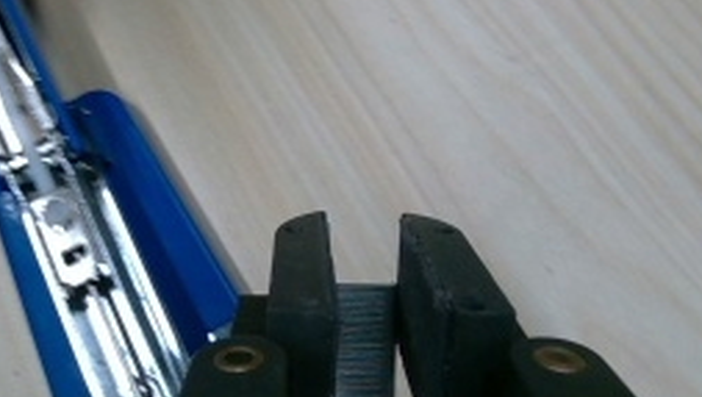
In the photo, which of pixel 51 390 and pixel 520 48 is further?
pixel 520 48

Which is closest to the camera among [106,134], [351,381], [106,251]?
[351,381]

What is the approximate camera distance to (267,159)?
0.18 metres

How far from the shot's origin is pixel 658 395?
158mm

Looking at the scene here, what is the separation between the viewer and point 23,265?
15.7 centimetres

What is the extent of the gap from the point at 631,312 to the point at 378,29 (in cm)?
11.1

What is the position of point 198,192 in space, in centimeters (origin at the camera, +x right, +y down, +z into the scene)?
(-4.6, -0.2, 17.8)

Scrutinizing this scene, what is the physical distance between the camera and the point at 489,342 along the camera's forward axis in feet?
0.24

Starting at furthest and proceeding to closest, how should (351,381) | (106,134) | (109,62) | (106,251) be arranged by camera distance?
(109,62) → (106,134) → (106,251) → (351,381)

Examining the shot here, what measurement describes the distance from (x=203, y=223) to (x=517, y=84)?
0.10 metres

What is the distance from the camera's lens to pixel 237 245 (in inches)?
6.80

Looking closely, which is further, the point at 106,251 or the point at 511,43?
the point at 511,43

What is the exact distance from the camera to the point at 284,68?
191 mm

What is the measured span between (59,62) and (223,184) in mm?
73

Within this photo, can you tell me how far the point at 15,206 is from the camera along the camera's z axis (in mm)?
151

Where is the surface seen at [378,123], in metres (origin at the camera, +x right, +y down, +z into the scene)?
(0.008, -0.022, 0.184)

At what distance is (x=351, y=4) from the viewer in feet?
0.65

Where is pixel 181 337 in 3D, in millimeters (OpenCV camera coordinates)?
(-43, 35, 149)

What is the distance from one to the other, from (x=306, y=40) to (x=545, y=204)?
3.49 inches

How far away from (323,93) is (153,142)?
55mm

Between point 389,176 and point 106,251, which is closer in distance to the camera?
point 106,251

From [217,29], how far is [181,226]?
70 millimetres

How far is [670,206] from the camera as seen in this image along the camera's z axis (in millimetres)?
174
